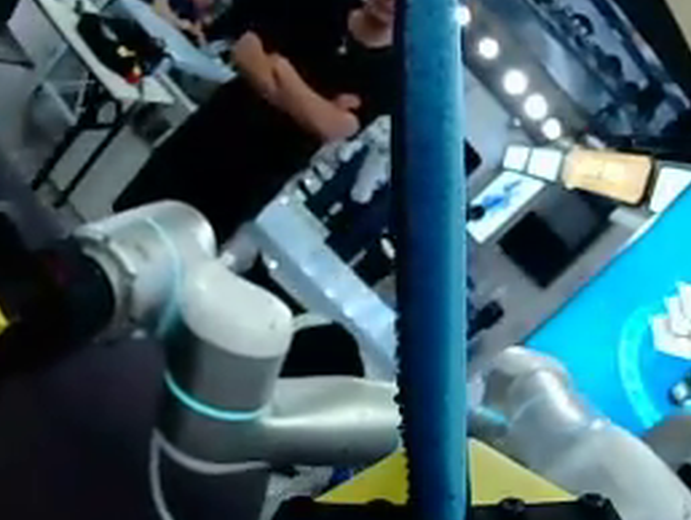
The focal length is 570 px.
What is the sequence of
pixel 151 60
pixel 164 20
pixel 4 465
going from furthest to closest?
pixel 164 20
pixel 151 60
pixel 4 465

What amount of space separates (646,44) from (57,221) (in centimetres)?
640.2

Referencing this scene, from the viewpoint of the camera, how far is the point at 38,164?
2.40 metres

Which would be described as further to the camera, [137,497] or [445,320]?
[137,497]

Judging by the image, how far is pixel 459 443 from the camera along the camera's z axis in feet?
0.24

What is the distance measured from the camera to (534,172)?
6021 millimetres

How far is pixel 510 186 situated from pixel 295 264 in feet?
15.01

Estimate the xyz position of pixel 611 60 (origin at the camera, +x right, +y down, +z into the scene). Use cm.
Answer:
(289.5, -222.1, 549.8)

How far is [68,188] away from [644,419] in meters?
2.44

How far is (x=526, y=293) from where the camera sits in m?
5.47

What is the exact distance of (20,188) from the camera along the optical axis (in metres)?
0.95

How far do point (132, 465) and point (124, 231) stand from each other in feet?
1.48

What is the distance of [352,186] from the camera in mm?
3579

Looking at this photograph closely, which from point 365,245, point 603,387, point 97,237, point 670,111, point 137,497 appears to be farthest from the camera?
point 670,111

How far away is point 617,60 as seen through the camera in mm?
5484

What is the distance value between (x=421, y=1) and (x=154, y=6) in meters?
3.65

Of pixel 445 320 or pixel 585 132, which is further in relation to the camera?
pixel 585 132

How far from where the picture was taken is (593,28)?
5.45 m

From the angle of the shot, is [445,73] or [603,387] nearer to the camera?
[445,73]

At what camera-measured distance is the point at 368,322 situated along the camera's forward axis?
7.319 ft

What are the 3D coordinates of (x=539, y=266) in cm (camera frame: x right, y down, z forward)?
(202.3, 8.2, 569.8)

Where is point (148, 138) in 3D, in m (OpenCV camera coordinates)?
(-0.899, -0.524, 2.404)

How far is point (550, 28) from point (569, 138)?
1279 millimetres
